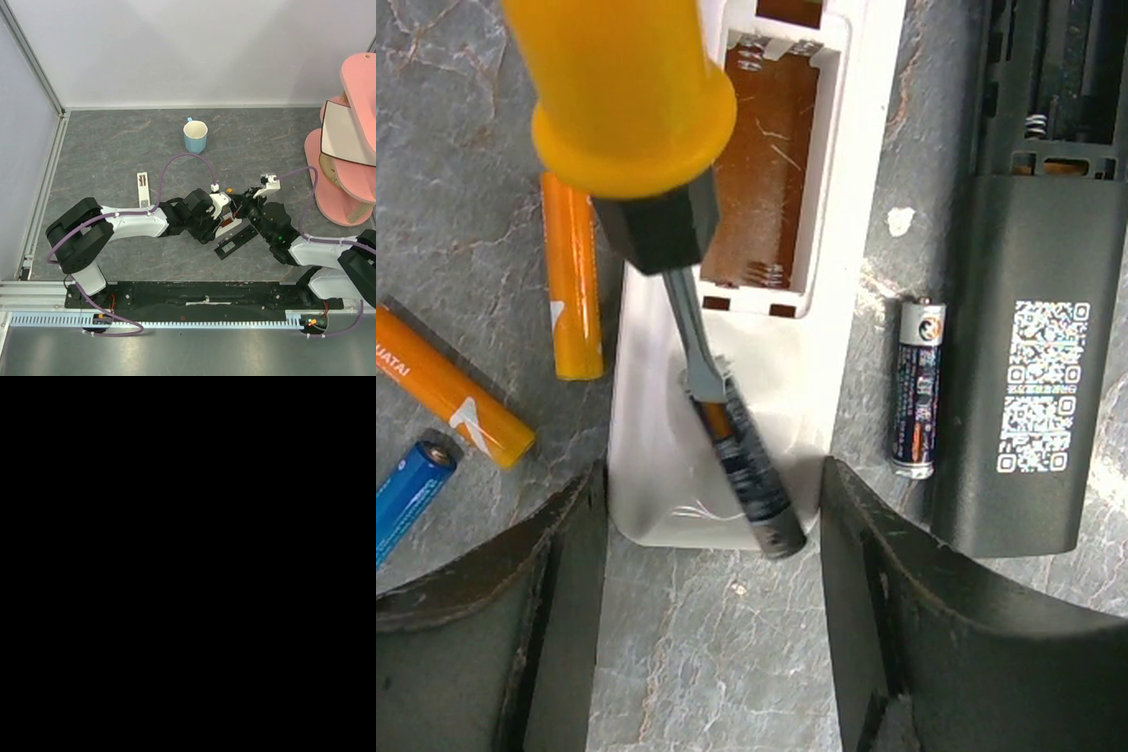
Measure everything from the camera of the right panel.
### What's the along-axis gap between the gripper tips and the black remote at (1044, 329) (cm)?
2.4 cm

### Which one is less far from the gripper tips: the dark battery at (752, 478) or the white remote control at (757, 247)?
the dark battery

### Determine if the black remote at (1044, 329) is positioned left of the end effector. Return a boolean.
false

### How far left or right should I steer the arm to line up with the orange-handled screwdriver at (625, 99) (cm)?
0.6 cm left

